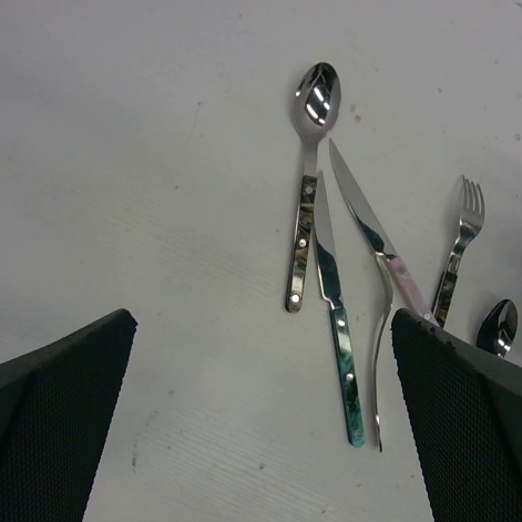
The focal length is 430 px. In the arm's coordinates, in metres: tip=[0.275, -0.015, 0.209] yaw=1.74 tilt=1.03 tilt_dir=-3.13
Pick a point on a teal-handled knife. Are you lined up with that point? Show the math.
Teal-handled knife: pixel (329, 277)
Spot straight below the gripper: (202, 342)
Gap right in the image ≈ 0.105 m
Gap up in the image ≈ 0.054 m
Image right, in the arm's axes = (cos(yaw), sin(yaw)) = (cos(1.74), sin(1.74)) = (-0.168, 0.986)
Image up, in the arm's axes = (-sin(yaw), cos(yaw)) = (-0.986, -0.168)
Move = gap right · image right + gap up · image up = 0.105 · (-0.168, 0.986) + 0.054 · (-0.986, -0.168) = (-0.071, 0.094) m
Goal = tip + move = (0.275, -0.015) + (-0.071, 0.094) = (0.204, 0.079) m
Length of the move = √((-0.071)² + 0.094²) = 0.118 m
Lined up (within 0.02 m)? 0.118 ≥ 0.02, so no
